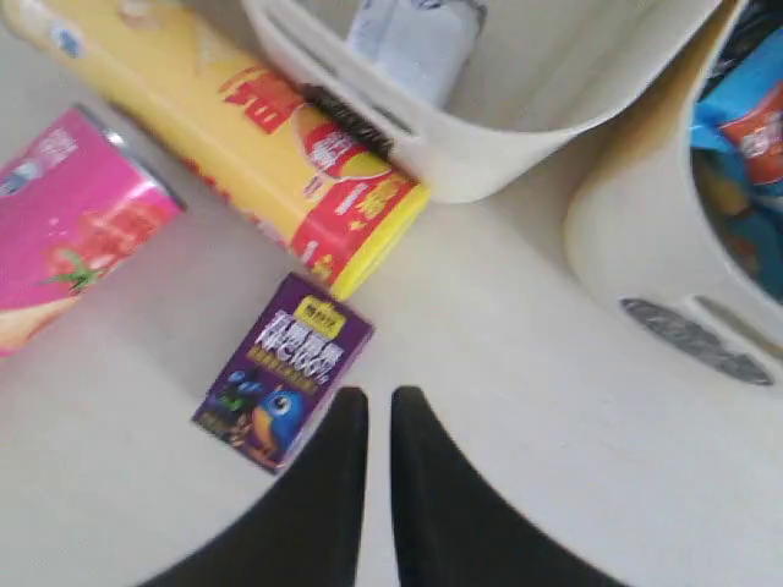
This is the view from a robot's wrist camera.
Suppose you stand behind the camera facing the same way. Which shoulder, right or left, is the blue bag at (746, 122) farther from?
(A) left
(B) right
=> (A)
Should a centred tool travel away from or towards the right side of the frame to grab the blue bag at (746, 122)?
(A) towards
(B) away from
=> (A)
